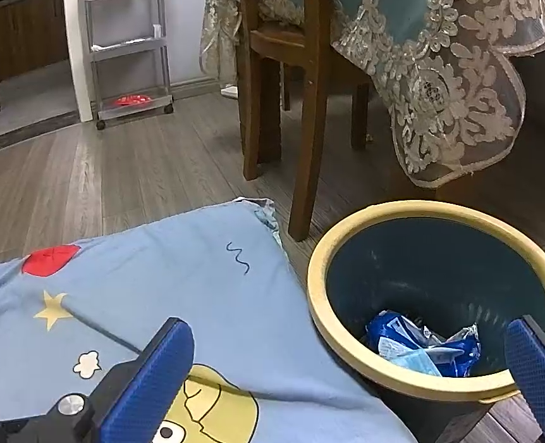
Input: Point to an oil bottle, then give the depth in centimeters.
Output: The camera can't see the oil bottle from here.
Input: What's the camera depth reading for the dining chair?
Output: 70.0cm
